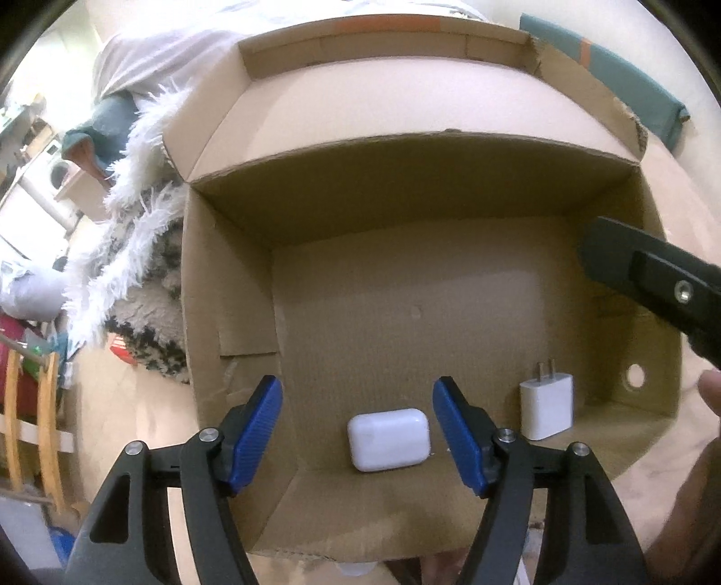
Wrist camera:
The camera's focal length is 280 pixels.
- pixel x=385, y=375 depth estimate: 190 mm
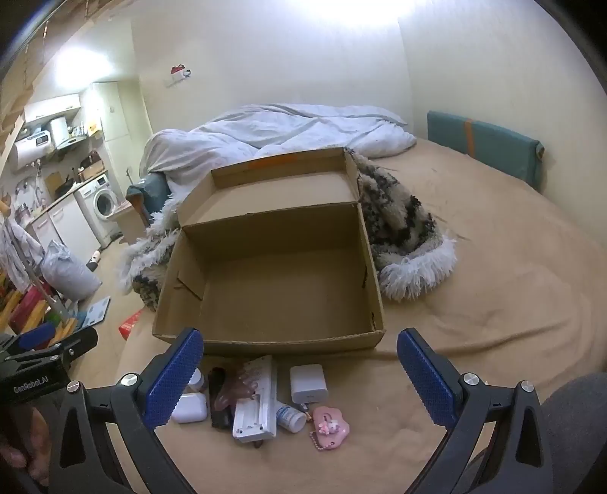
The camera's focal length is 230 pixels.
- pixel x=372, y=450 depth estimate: 185 mm
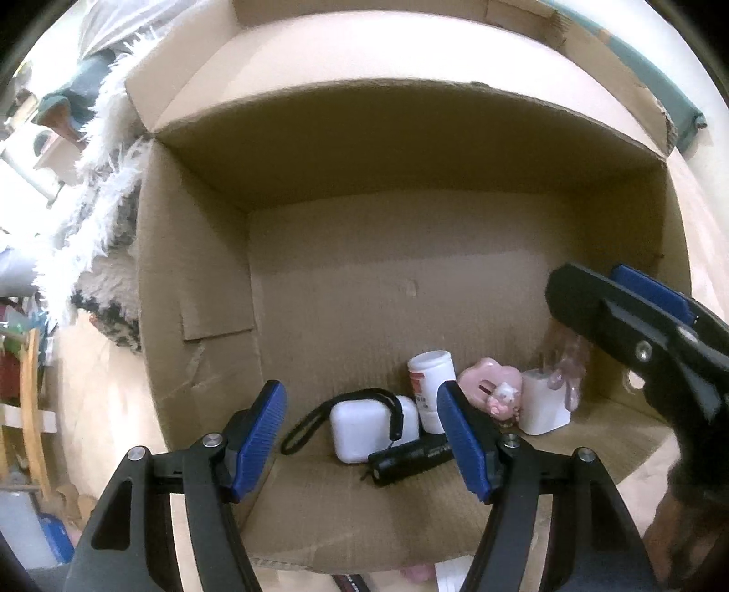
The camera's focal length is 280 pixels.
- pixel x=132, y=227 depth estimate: 124 mm
